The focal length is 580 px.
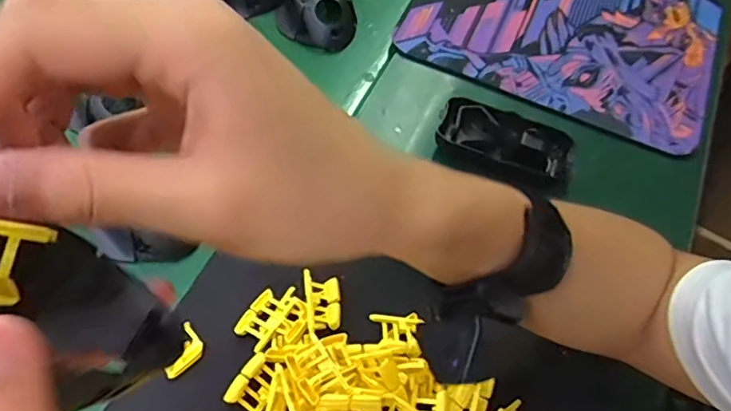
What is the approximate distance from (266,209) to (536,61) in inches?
18.24

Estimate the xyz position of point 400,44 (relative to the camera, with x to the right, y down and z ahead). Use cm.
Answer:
(3.3, -15.4, 56.1)

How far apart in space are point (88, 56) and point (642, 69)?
558mm

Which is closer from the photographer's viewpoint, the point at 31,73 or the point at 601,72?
the point at 31,73

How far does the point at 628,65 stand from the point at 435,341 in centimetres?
44.4

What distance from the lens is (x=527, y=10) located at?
601 millimetres

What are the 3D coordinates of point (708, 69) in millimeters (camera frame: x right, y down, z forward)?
(345, -137, 583)

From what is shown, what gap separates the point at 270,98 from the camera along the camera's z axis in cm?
16.6

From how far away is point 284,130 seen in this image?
16.9 centimetres

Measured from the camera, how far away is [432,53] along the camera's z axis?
0.557 metres

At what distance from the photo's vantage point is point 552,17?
1.970 ft

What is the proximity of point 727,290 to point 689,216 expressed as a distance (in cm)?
24.5

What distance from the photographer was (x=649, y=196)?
0.502 meters

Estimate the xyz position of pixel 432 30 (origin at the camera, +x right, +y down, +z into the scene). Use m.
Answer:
(0.066, -0.170, 0.571)

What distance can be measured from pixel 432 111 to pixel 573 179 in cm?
13.5

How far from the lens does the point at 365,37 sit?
22.79 inches

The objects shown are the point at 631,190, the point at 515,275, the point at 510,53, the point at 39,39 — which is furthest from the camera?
the point at 510,53

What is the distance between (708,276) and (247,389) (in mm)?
277

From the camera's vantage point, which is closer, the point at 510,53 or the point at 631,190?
the point at 631,190

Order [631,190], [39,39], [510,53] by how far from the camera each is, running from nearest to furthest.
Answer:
1. [39,39]
2. [631,190]
3. [510,53]

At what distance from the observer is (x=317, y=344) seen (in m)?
0.365

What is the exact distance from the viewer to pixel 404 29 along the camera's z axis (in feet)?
1.873

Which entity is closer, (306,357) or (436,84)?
(306,357)
